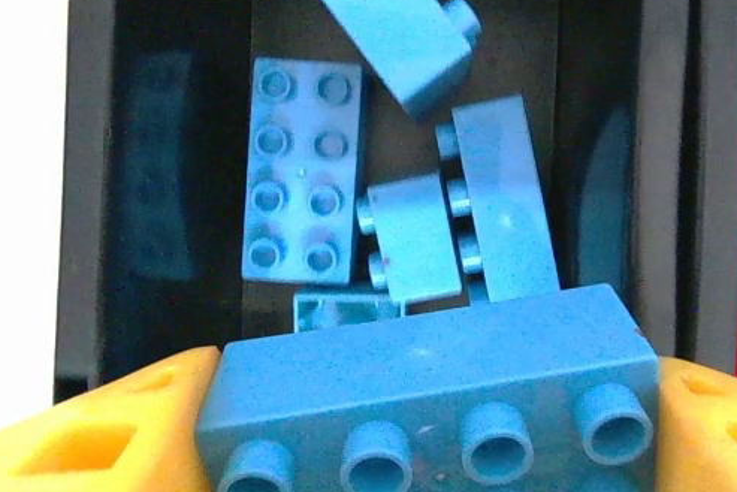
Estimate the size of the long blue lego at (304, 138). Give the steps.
Physical size ≈ 6.3 cm
Endpoints: (297, 281), (309, 62)
Size in the image = √((309 − 297)² + (281 − 62)²) = 219 px
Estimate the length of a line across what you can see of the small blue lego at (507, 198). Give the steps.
Physical size ≈ 2.4 cm
Endpoints: (450, 210), (540, 192)
Size in the image = √((540 − 450)² + (210 − 192)²) = 92 px
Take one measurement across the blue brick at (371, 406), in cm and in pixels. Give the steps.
Physical size ≈ 6.3 cm
Endpoints: (204, 406), (655, 406)
Size in the image = 655 − 204 = 451 px
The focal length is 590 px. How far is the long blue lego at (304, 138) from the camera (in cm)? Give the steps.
Depth = focal length × physical size ÷ size in the image = 590 × 6.3 ÷ 219 = 17.0 cm
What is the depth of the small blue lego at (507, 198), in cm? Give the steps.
Depth = focal length × physical size ÷ size in the image = 590 × 2.4 ÷ 92 = 15.4 cm
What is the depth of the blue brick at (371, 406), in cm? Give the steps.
Depth = focal length × physical size ÷ size in the image = 590 × 6.3 ÷ 451 = 8.2 cm
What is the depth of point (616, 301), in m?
0.093
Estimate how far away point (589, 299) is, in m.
0.094
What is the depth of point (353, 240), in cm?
17.0
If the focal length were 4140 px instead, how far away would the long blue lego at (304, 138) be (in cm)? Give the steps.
Depth = focal length × physical size ÷ size in the image = 4140 × 6.3 ÷ 219 = 119.1 cm
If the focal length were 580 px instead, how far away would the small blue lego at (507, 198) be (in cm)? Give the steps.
Depth = focal length × physical size ÷ size in the image = 580 × 2.4 ÷ 92 = 15.1 cm
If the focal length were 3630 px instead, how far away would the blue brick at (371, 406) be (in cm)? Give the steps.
Depth = focal length × physical size ÷ size in the image = 3630 × 6.3 ÷ 451 = 50.7 cm
